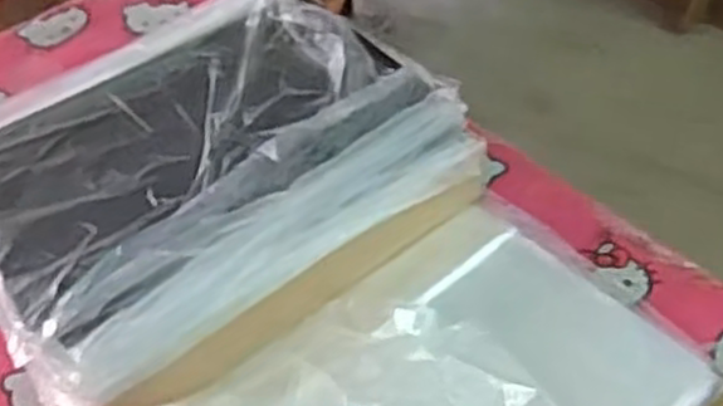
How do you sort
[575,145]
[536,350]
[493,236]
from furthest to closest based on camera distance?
[575,145] > [493,236] > [536,350]

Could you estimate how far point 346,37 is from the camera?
0.859 m

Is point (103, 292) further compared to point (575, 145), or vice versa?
point (575, 145)

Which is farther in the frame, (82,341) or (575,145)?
(575,145)

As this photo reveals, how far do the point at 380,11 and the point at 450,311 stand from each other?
1.665m

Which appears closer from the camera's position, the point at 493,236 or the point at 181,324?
the point at 181,324

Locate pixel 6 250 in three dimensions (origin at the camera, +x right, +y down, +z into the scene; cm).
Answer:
(-27.7, 3.7, 75.6)

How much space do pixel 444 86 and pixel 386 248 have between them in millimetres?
149

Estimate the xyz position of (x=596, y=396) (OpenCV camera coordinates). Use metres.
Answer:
(0.178, 0.146, 0.722)

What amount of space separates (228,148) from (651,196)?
3.645 feet

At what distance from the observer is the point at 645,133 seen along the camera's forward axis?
1.830m

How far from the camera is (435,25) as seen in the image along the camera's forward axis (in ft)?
7.142

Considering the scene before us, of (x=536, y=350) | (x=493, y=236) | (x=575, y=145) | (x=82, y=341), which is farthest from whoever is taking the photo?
(x=575, y=145)

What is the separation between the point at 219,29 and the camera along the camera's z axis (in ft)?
3.054

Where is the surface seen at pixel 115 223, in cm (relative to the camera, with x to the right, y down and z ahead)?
(-19.3, 1.6, 75.8)

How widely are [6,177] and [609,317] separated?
0.516m

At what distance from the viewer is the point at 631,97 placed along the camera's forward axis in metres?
1.851

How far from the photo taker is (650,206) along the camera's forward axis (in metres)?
1.715

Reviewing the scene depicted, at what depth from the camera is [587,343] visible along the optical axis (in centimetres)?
75.6

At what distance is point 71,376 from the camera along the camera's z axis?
0.676 metres

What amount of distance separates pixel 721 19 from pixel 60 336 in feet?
5.955

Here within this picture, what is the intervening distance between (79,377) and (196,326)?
8.8cm

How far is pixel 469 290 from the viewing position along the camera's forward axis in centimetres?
79.6
